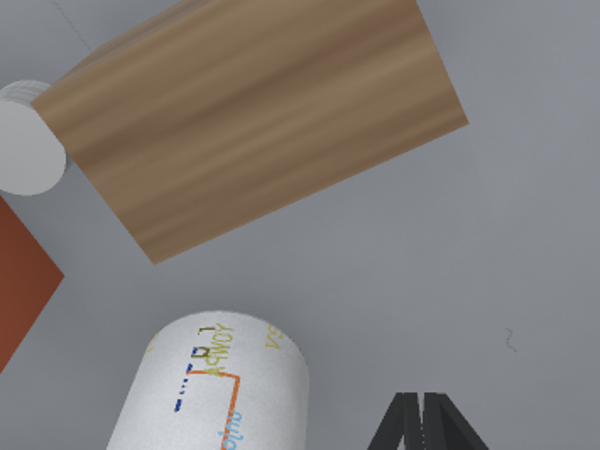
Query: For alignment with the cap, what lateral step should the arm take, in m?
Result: Something like 0.092 meters left.
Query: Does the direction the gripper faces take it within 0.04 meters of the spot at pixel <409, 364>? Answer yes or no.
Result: No
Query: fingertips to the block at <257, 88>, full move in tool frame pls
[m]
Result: Move 0.029 meters left, 0.035 meters up and 0.047 meters forward.
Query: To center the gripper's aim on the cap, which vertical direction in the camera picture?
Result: I'd say up.
